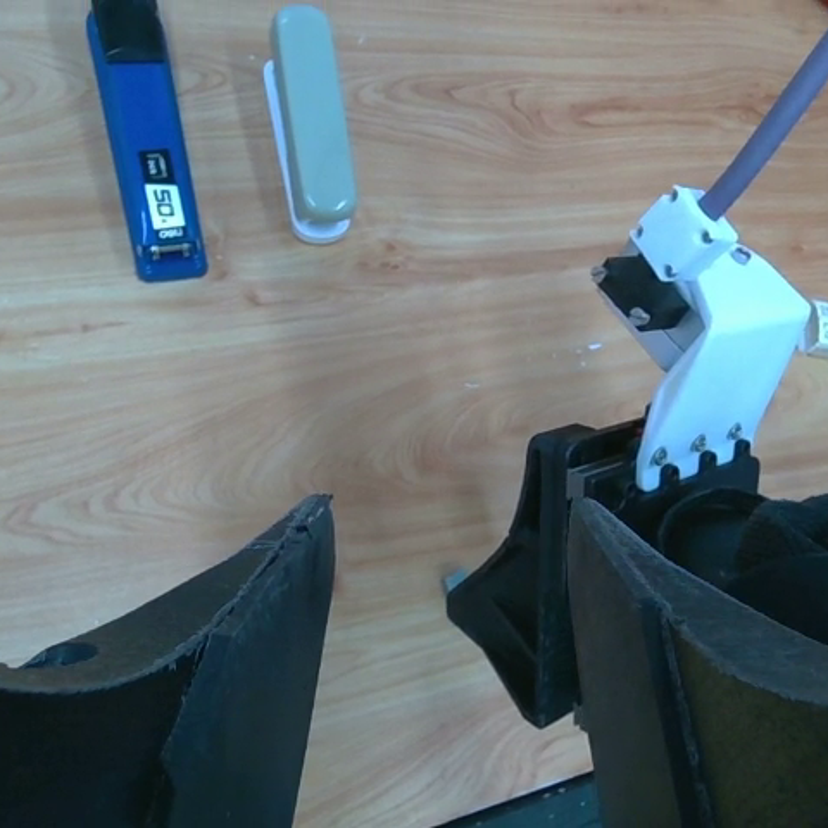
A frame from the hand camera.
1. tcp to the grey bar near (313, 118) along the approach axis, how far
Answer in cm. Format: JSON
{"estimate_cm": 25.0}
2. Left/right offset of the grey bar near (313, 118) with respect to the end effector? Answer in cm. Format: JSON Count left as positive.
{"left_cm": 6.7}
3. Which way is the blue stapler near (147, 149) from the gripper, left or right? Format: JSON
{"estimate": "left"}
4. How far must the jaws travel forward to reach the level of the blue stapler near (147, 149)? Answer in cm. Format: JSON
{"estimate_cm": 21.6}
